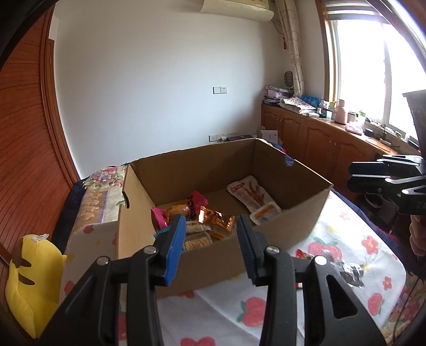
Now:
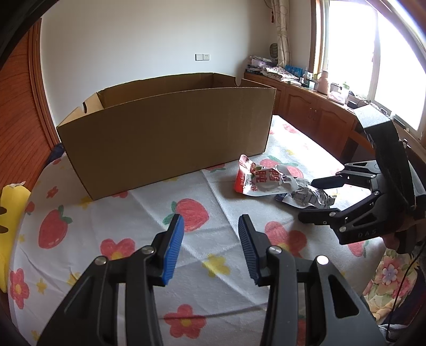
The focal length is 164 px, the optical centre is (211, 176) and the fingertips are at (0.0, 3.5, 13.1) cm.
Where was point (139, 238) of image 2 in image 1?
[218, 336]
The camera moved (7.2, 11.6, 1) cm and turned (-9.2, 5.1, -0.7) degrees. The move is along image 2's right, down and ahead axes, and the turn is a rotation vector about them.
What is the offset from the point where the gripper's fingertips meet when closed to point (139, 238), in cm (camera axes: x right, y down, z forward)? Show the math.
Same point in image 1: (218, 336)
Lens distortion: too large to triangulate
Estimated depth ~ 16.0 cm
Right of the camera ~ -7.9 cm
Down from the camera ~ 6.9 cm
From the fingertips = (right, down, depth) - fingertips = (-7.9, 6.9, 16.0) - (0.0, 3.5, 13.1) = (-7.9, 3.4, 2.9) cm
Would closing now pinch that exact spot? no
